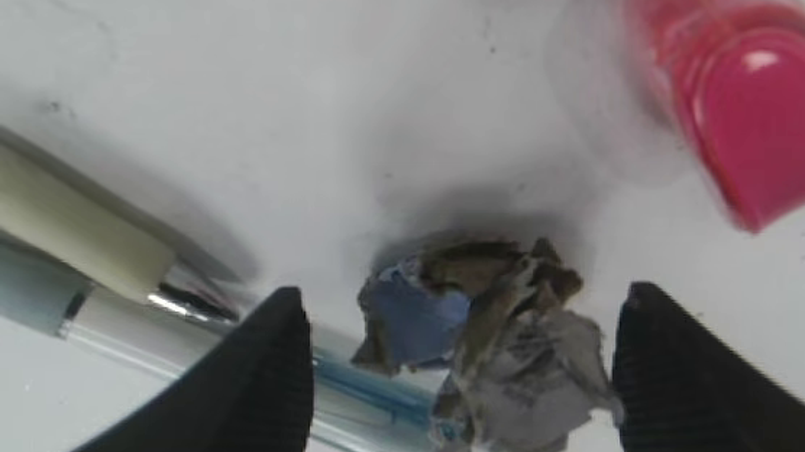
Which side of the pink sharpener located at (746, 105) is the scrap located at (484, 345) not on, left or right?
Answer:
right
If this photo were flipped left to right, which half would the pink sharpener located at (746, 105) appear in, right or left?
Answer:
left
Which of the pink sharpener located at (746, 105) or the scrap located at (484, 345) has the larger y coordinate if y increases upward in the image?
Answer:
the pink sharpener
